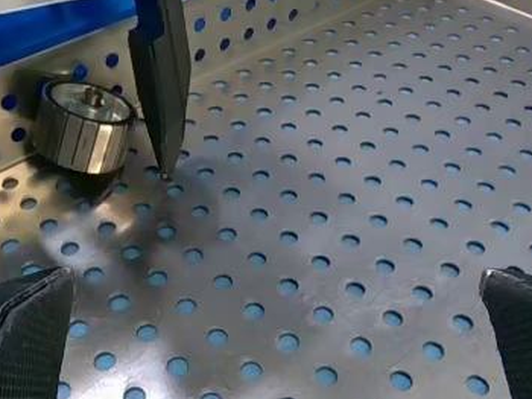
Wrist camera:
- How wide is the metal roller located at (82,128), for grasping purposes, in millimetres? No need to be exact.
- 35 millimetres
- What's the range from the camera to the metal roller located at (82,128), in millimetres? No need to be exact.
- 212 millimetres
